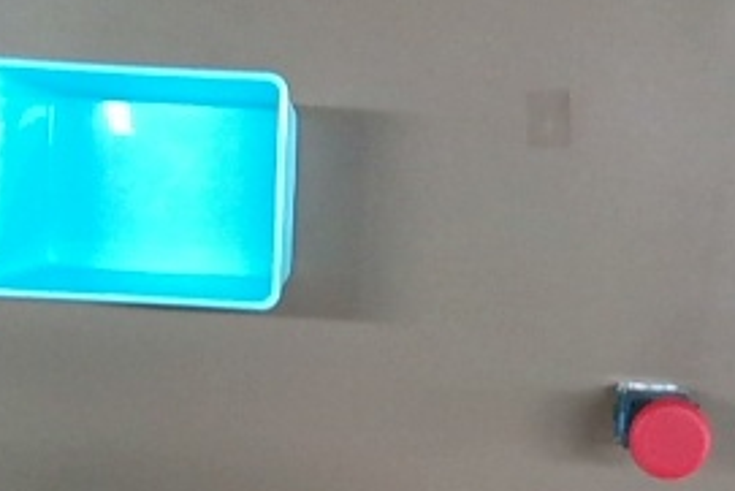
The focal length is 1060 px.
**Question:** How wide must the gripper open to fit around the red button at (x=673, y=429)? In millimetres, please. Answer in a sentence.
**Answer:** Side to side, the width of the red button at (x=673, y=429) is about 38 millimeters.

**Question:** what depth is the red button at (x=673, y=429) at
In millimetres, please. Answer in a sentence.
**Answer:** The photo places the red button at (x=673, y=429) at a depth of 489 millimeters.

